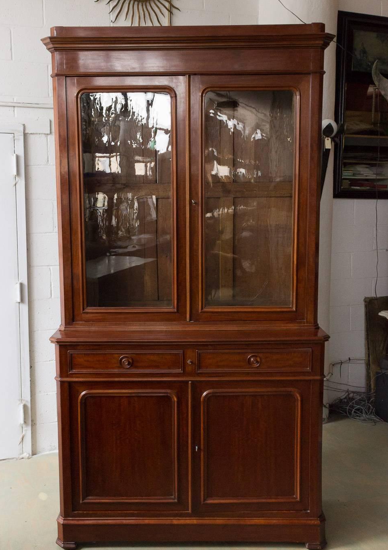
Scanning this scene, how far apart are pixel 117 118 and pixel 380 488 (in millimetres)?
2277

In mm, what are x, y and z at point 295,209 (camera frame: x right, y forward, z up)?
(427, 2121, 276)

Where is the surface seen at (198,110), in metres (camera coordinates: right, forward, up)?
(0.02, 2.07, 0.68)

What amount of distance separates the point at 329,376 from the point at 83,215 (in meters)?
2.22

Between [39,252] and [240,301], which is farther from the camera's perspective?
[39,252]

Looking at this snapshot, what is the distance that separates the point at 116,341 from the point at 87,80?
1077 millimetres

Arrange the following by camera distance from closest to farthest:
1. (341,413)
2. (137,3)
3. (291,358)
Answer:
(291,358) < (137,3) < (341,413)

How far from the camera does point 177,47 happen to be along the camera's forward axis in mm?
2024

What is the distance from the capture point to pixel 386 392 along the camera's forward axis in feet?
10.9

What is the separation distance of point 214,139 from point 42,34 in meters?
1.34

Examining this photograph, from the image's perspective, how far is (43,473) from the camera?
9.18 feet

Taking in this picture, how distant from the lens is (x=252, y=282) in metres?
2.21

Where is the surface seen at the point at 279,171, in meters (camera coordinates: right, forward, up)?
(0.37, 2.15, 0.44)

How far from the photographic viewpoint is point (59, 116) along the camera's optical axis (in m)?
2.07

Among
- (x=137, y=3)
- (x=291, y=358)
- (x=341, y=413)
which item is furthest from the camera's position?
(x=341, y=413)

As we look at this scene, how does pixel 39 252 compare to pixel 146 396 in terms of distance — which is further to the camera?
pixel 39 252

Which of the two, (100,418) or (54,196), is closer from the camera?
(100,418)

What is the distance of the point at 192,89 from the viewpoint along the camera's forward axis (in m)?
2.06

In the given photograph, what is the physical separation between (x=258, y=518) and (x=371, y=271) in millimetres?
2042

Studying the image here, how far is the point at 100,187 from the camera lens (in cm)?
216

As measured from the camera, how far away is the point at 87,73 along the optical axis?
6.71 ft

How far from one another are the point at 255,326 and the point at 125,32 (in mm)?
1304

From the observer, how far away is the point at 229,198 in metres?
2.18
